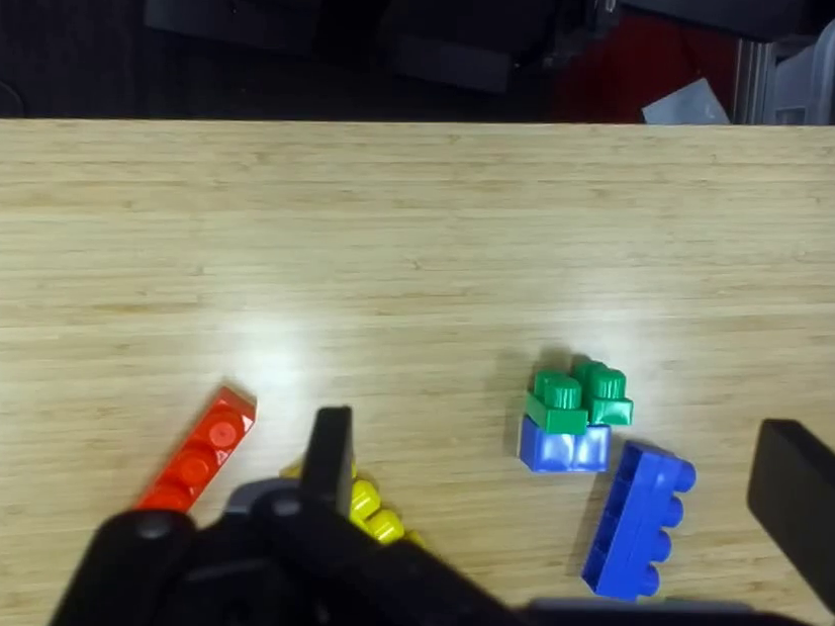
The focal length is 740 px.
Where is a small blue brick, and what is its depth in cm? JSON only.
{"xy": [655, 475], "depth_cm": 59.4}
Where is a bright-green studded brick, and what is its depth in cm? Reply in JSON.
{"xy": [552, 408], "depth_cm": 54.3}
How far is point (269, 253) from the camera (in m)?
0.55
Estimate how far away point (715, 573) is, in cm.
66.7
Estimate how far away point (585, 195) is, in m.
0.58
